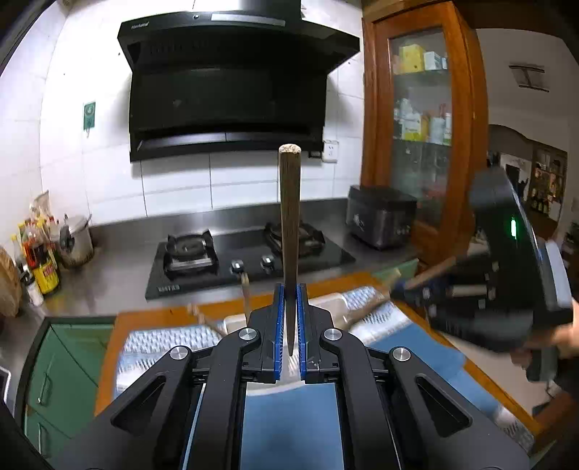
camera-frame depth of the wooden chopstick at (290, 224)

8.8 cm or so.

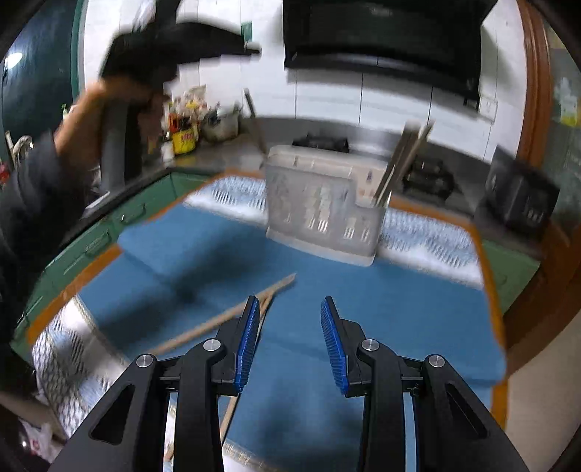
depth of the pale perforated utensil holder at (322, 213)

32.5 cm or so.

